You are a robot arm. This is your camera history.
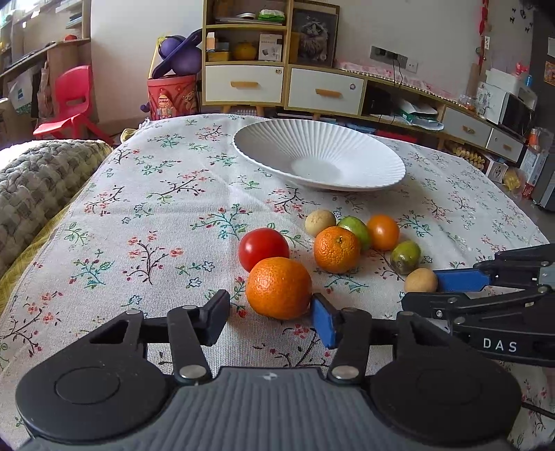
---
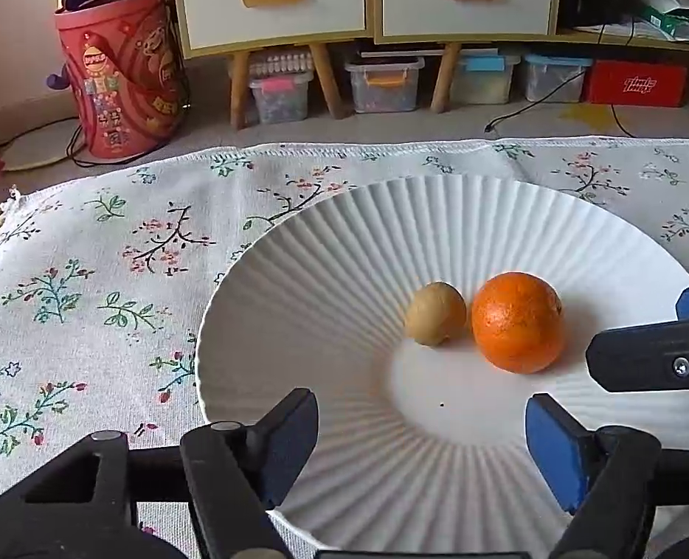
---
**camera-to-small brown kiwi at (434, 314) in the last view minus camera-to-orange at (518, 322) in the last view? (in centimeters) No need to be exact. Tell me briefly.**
Depth difference is 3 cm.

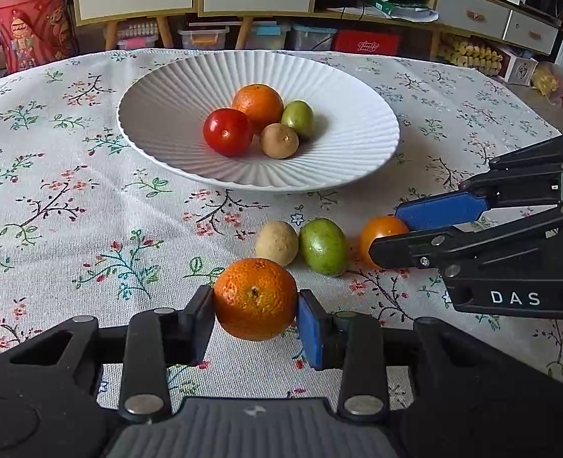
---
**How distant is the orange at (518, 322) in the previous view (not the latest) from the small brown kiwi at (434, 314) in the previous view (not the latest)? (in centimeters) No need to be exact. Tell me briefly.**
Straight line: 4 cm.

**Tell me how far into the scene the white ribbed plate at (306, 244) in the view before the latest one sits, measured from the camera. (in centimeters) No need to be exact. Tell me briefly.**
Roughly 26 cm.

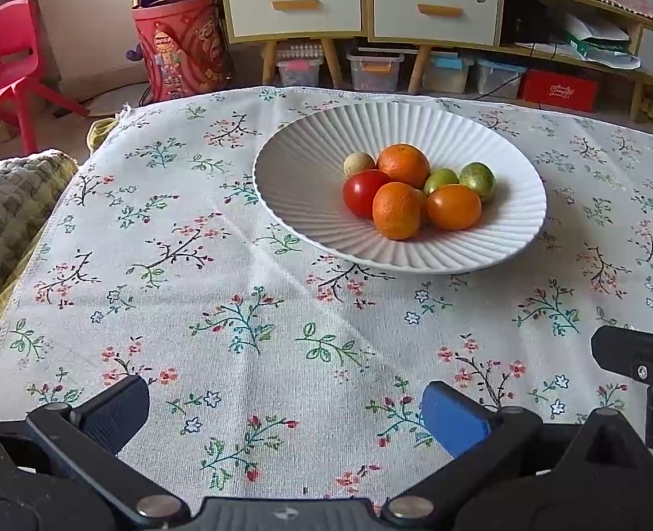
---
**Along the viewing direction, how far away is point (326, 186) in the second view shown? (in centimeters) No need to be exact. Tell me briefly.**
Its depth is about 35 cm.

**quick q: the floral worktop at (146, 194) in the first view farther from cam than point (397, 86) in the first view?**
no

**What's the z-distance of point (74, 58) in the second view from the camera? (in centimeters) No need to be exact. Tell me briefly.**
About 100 cm from the camera.

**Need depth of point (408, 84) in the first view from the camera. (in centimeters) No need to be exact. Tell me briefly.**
It's 106 cm away.

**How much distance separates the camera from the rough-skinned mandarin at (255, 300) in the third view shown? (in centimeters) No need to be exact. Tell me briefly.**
Its depth is about 14 cm.

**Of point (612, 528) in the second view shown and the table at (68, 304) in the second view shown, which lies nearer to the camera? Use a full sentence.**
It looks like point (612, 528) in the second view shown is nearer.

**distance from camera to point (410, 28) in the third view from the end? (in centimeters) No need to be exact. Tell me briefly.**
Estimated at 103 cm.

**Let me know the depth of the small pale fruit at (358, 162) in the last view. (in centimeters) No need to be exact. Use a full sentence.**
The camera is 31 cm from the small pale fruit at (358, 162) in the last view.

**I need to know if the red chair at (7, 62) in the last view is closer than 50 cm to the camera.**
no

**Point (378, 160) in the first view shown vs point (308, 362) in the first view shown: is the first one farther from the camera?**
yes

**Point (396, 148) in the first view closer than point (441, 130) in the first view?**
yes

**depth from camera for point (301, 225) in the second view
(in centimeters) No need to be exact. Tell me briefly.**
Around 26 cm.

